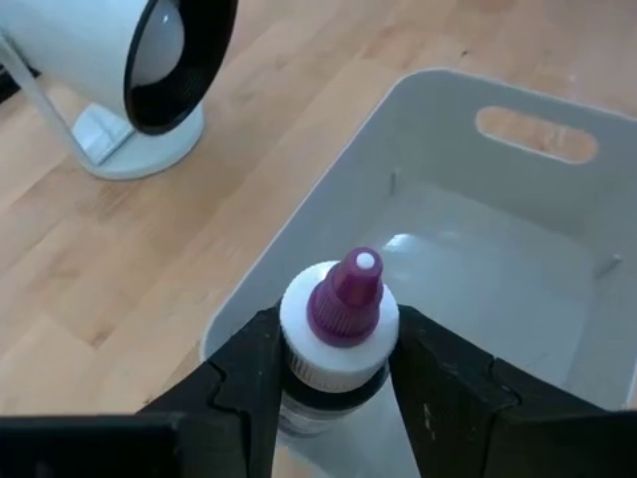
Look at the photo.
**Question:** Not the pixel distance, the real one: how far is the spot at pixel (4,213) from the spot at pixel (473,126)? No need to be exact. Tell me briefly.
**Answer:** 32 cm

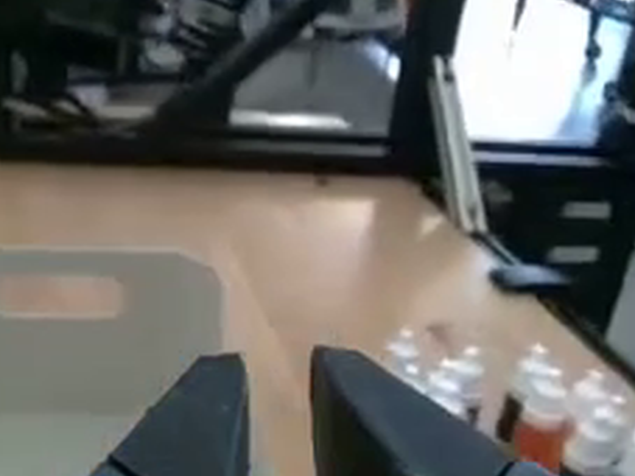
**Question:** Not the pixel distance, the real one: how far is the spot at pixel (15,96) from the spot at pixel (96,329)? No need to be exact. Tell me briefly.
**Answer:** 38 cm

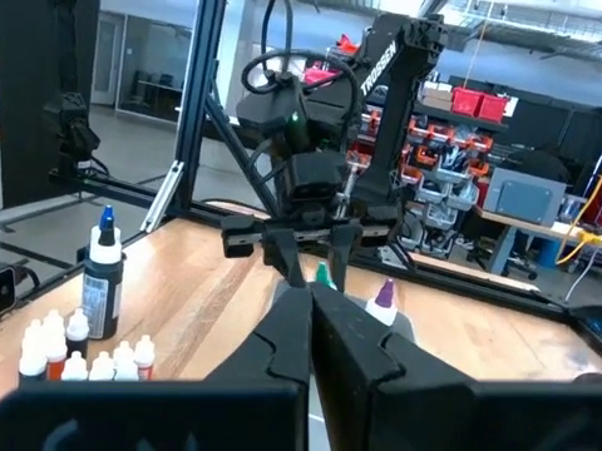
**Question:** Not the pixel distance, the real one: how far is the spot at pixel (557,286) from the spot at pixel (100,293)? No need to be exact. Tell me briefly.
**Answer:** 382 cm

